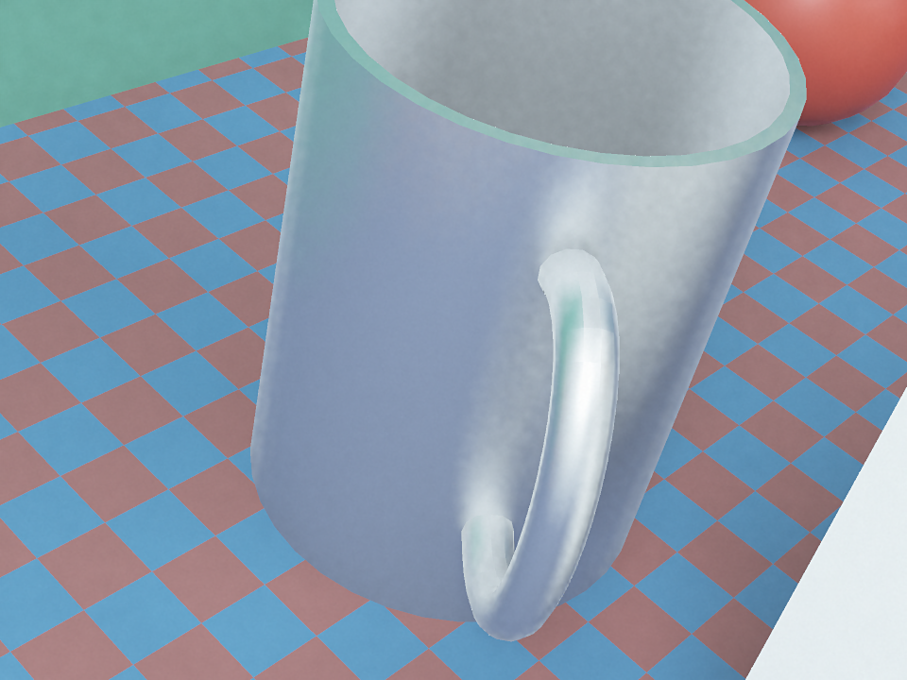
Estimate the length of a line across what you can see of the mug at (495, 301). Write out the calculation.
Real size ≈ 8.3 cm
Edge pixels: (275, 271), (711, 332)
Apparent size = sqrt((711 - 275)^2 + (332 - 271)^2) = 440 px
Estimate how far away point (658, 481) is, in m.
0.322
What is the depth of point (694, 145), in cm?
28.0
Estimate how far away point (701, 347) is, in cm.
26.0
